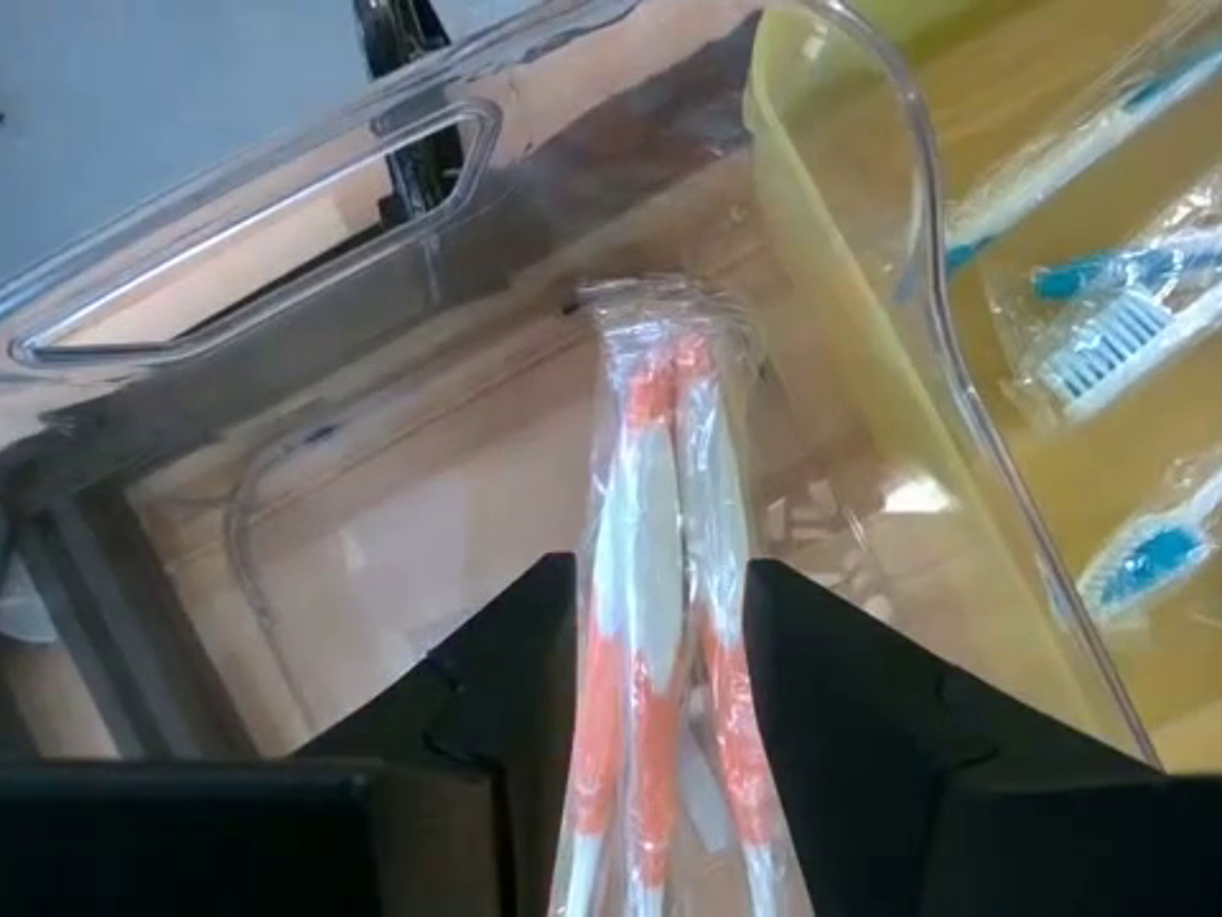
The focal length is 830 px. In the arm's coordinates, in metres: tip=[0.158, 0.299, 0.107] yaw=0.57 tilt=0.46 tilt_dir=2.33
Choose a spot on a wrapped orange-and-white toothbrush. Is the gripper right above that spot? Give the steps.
Wrapped orange-and-white toothbrush: pixel (640, 546)
Spot straight below the gripper: (666, 587)
Error right in the picture ≈ -0.005 m
Error up in the picture ≈ 0.009 m
Picture right, in the arm's axes = (cos(yaw), sin(yaw)) = (cos(0.57), sin(0.57)) = (0.842, 0.540)
Picture up, in the arm's axes = (-sin(yaw), cos(yaw)) = (-0.540, 0.842)
Move = error right · picture right + error up · picture up = -0.005 · (0.842, 0.540) + 0.009 · (-0.540, 0.842) = (-0.009, 0.005) m
Goal = tip + move = (0.158, 0.299) + (-0.009, 0.005) = (0.149, 0.304) m
Length of the move = √((-0.009)² + 0.005²) = 0.010 m
Lined up (within 0.02 m)? 0.010 < 0.02, so yes
